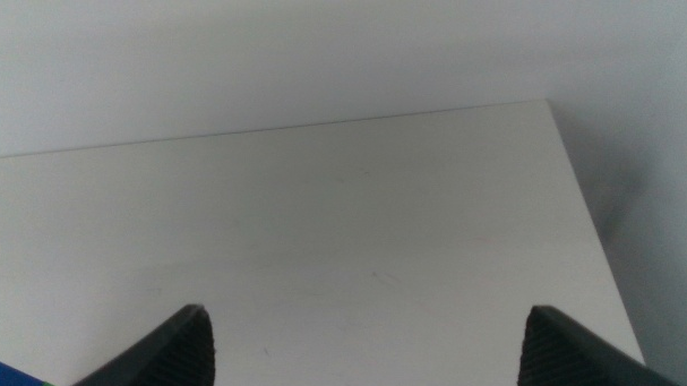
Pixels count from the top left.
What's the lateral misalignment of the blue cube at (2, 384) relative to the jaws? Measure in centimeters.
About 24.8 cm to the left, I think.

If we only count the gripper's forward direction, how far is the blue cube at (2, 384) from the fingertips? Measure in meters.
Roughly 0.197 m ahead of the tips.

